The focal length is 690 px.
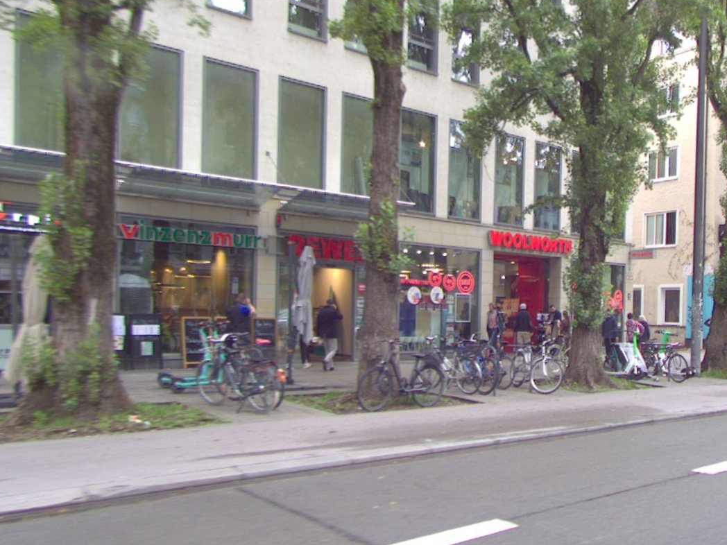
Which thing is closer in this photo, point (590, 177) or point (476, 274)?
point (590, 177)

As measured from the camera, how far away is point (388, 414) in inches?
399

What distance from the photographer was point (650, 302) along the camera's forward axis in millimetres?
32433

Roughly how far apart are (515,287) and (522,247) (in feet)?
20.9

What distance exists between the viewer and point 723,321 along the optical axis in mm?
18081

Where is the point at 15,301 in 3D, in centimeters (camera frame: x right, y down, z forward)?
(-512, 44, 1108)

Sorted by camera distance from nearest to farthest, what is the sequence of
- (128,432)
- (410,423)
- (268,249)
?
(128,432) → (410,423) → (268,249)

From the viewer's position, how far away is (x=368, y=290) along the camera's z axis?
1210cm

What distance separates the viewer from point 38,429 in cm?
856

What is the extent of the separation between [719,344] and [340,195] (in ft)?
37.2

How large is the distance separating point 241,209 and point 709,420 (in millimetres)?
12062

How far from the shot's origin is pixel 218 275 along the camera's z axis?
2632 centimetres

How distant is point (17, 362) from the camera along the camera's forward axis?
940cm

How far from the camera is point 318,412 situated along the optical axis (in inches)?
401

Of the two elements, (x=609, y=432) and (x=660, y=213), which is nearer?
(x=609, y=432)

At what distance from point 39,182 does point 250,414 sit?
3893 millimetres

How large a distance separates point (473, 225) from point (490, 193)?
1296 mm

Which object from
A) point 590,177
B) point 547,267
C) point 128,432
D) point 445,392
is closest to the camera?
point 128,432

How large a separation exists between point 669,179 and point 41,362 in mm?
29817

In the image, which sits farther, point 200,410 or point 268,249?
point 268,249

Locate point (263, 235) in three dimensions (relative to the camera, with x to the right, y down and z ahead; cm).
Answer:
(-245, -88, 1807)

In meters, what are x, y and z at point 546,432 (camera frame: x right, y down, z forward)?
(2.49, 2.08, 9.02)

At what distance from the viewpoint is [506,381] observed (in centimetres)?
1385
